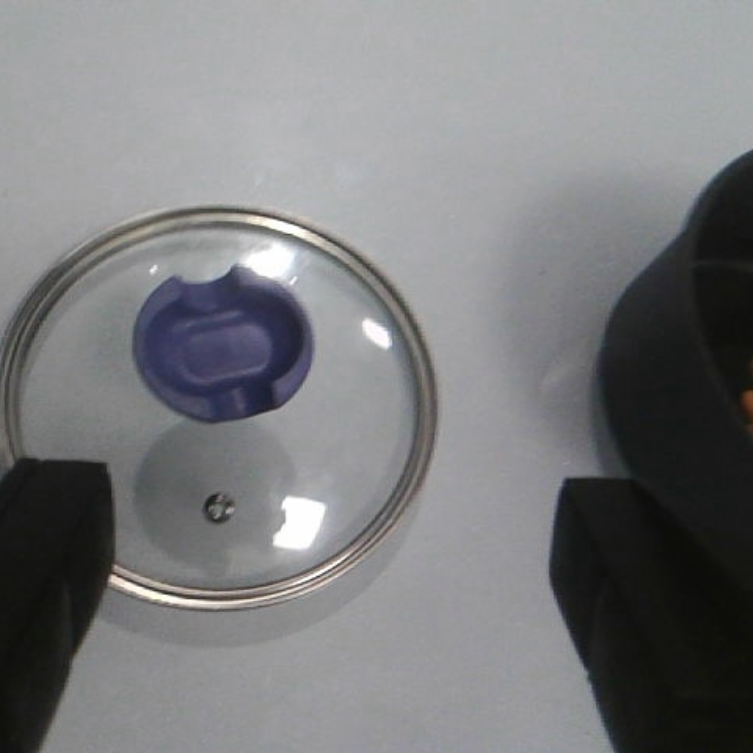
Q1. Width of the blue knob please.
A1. 60mm.

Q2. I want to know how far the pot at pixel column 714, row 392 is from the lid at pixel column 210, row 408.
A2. 161mm.

